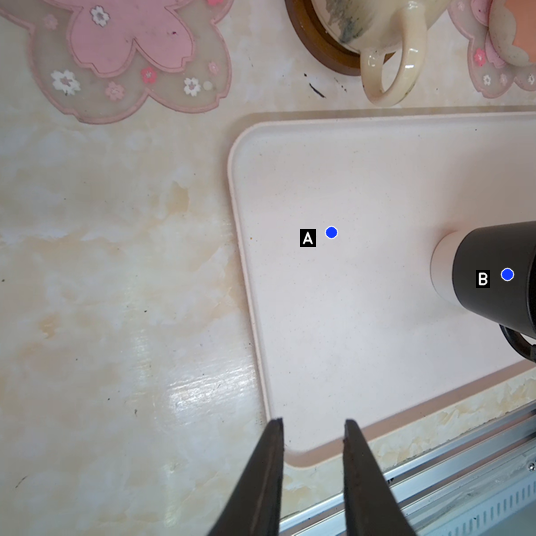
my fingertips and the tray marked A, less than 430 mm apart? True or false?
true
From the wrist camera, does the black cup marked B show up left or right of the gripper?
right
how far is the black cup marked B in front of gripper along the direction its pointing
121 mm
